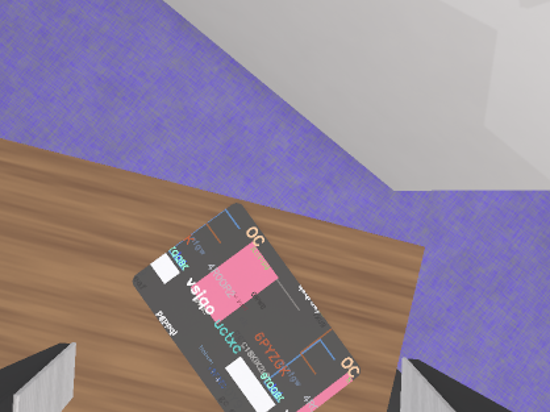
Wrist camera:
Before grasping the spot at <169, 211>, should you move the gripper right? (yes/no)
No
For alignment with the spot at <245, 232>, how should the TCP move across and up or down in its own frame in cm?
Right 0.1 centimetres, up 3.1 centimetres
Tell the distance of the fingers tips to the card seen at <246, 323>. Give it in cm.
6.2 centimetres
